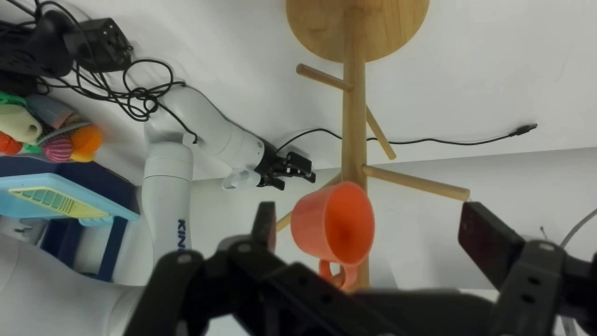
the cup at pixel (326, 224) grip opening - 6 cm
viewer distance to the cup at pixel (326, 224) - 24 cm
